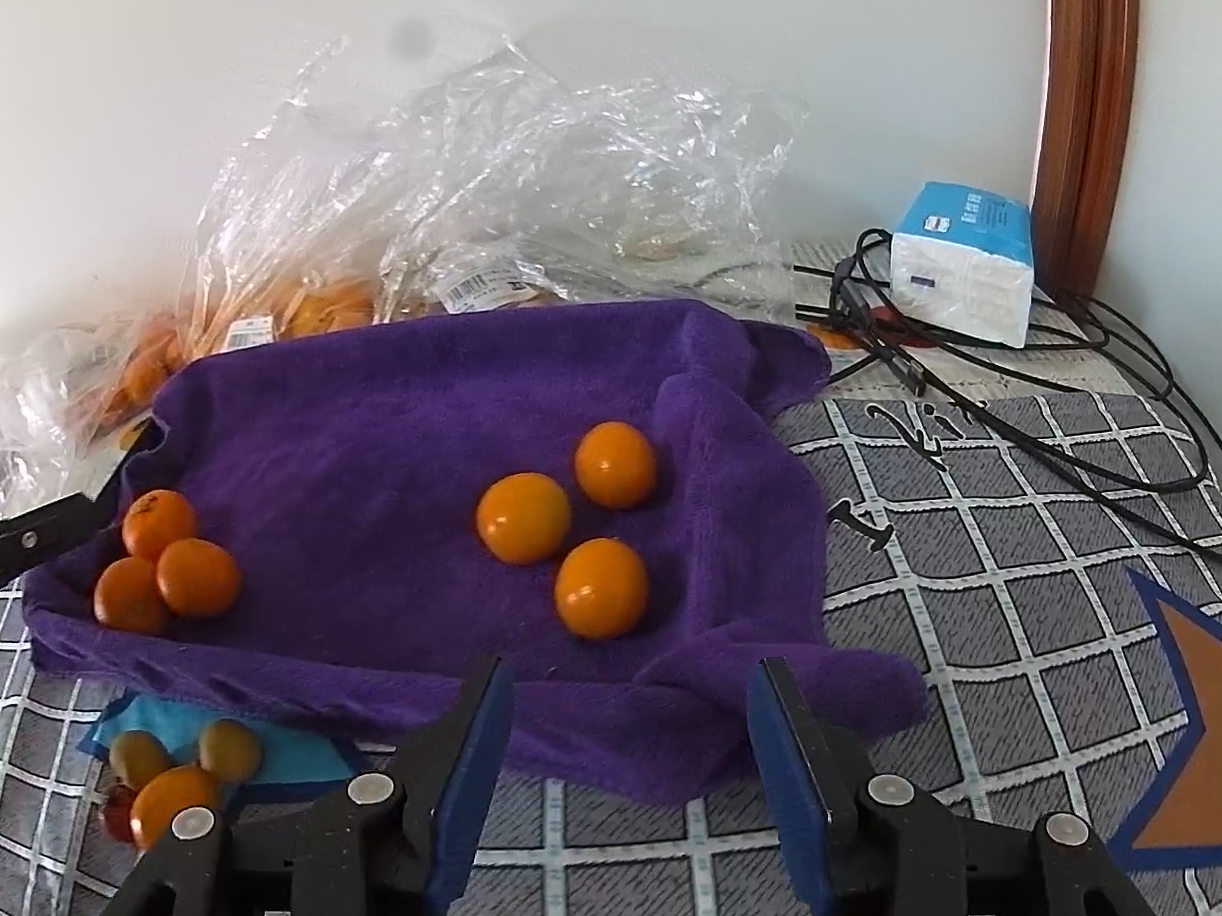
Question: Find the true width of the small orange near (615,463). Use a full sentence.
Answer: The breadth of the small orange near (615,463) is about 3.1 centimetres.

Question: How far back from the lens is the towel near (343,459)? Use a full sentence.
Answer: From where the picture was taken, the towel near (343,459) is about 28.3 centimetres away.

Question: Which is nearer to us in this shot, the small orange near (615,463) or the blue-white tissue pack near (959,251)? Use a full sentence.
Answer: Comparing the small orange near (615,463) and the blue-white tissue pack near (959,251), the smaller distance from the camera belongs to the small orange.

